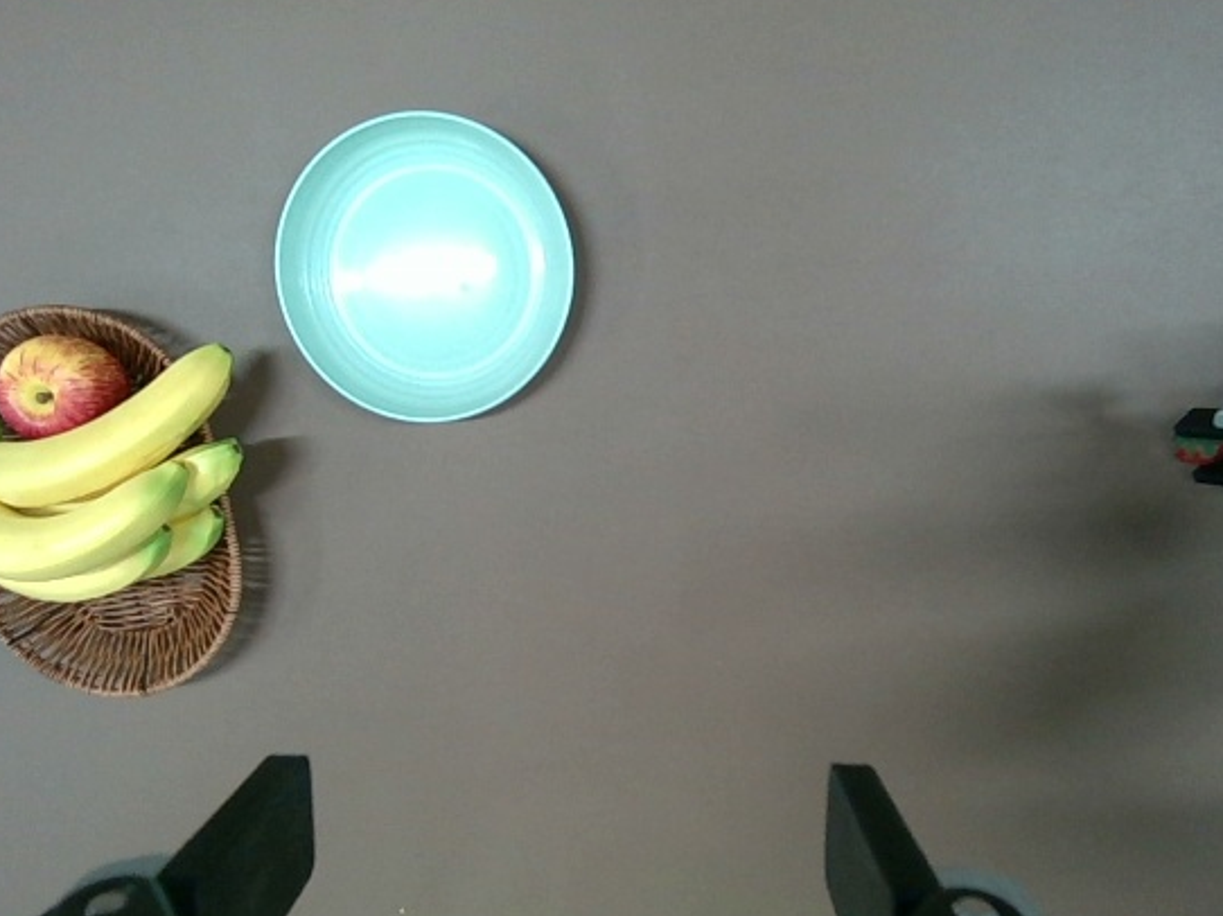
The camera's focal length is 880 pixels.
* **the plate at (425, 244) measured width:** 196 millimeters
